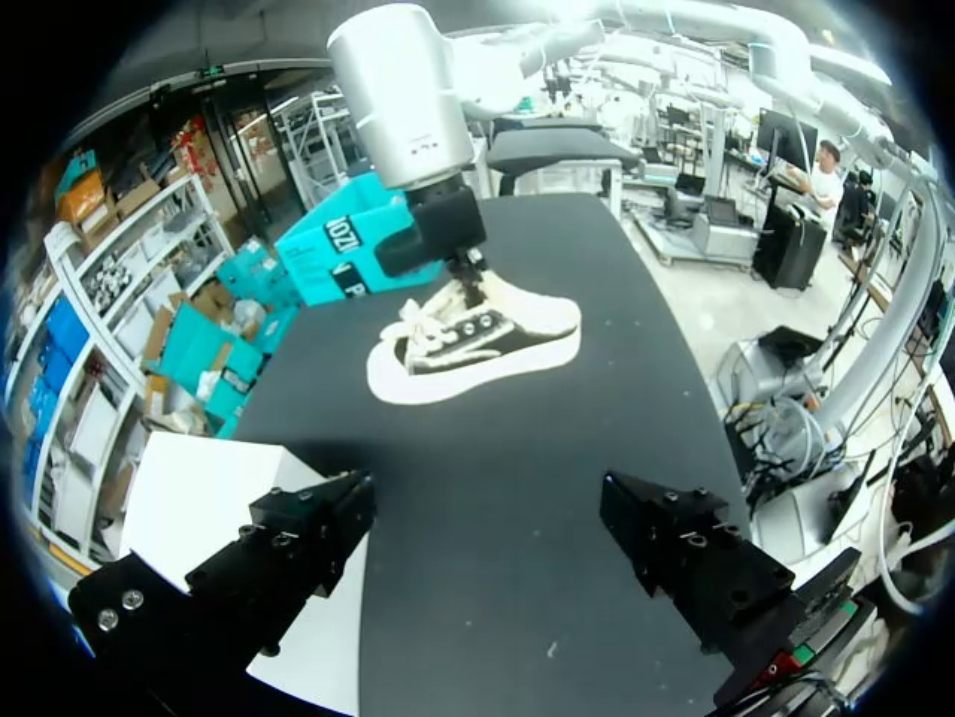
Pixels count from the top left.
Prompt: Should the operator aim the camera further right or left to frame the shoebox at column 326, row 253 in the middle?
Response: left

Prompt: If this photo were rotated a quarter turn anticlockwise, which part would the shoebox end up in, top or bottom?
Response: bottom

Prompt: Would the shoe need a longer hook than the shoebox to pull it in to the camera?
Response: no

